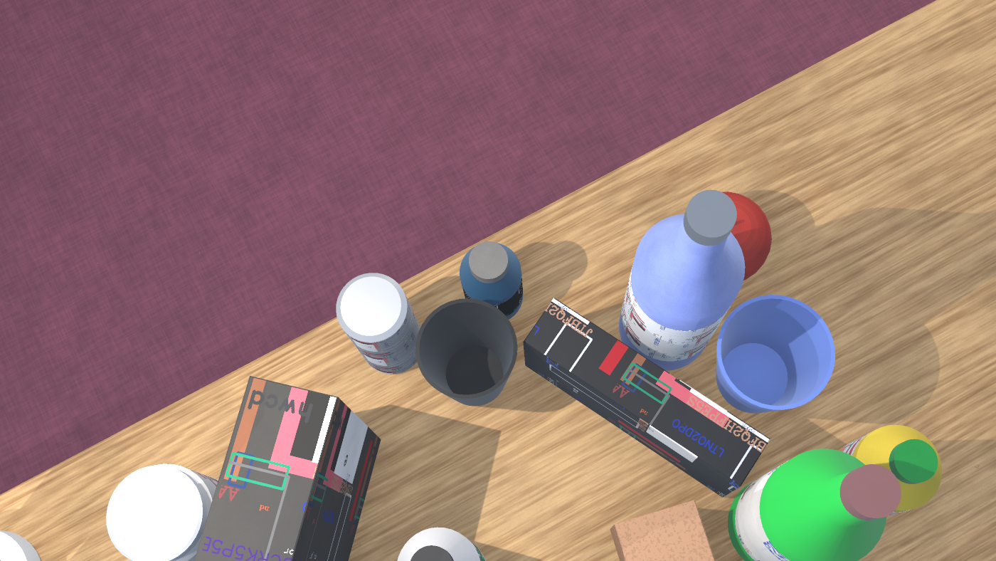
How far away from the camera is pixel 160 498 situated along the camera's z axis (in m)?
0.84

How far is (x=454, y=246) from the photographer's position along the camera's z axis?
1756 mm

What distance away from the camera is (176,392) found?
1.72m

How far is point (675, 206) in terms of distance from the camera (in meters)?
1.03

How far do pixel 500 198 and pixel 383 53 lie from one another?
298 millimetres

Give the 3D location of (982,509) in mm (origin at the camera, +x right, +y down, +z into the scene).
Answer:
(387, 183, 958)

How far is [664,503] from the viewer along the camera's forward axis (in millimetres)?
969

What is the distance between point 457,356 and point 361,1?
101.2 cm

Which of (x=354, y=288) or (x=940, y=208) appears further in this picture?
(x=940, y=208)

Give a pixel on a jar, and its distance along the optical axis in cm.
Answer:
(160,512), 84.0 cm

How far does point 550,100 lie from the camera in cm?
181.0

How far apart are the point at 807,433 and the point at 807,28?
39.77 inches

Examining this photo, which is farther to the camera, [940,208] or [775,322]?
[940,208]

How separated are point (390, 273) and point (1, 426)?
59.5 cm

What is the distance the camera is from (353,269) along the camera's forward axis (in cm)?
175.3

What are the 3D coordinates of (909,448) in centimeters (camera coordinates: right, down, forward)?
(28.7, 11.7, 83.5)

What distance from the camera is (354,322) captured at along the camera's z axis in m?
0.88

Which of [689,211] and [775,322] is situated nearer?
[689,211]
